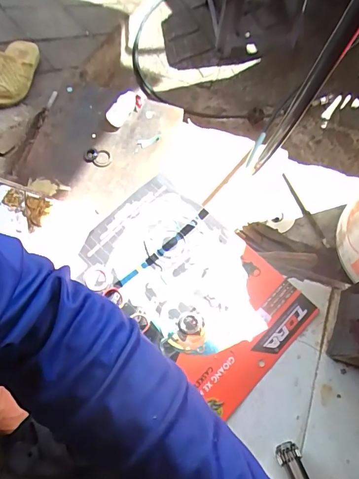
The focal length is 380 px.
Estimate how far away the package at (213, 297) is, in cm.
61.1
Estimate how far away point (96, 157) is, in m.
0.793
